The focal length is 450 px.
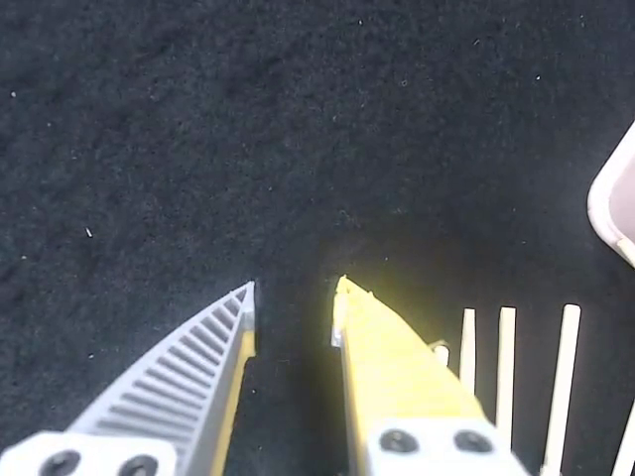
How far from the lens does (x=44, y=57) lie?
0.543 feet

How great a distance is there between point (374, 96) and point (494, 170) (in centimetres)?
5.8

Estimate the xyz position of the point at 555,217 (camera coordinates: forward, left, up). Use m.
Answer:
(0.188, -0.104, 0.006)

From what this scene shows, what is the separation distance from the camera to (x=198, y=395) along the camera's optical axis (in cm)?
8.9

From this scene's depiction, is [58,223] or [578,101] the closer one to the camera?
[58,223]

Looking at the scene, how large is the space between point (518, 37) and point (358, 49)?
72mm

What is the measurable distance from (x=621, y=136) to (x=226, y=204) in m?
0.17

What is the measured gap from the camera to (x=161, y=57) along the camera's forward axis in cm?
17.2

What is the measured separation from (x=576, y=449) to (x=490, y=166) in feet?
0.39

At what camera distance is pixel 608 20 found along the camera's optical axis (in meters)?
0.20

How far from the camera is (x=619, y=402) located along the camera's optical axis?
184 mm

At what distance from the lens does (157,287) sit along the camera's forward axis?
16.3cm

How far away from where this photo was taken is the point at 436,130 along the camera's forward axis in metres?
0.18

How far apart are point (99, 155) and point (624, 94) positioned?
8.73 inches

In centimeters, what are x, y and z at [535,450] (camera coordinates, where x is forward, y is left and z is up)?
(17.5, -8.9, -8.5)

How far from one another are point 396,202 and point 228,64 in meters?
0.09

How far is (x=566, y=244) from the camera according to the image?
18.7 centimetres

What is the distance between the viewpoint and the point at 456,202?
18.3cm

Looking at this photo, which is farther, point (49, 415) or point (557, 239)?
point (557, 239)

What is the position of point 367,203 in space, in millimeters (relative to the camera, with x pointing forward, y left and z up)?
(177, -24, 11)

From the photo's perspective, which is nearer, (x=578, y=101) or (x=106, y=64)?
(x=106, y=64)
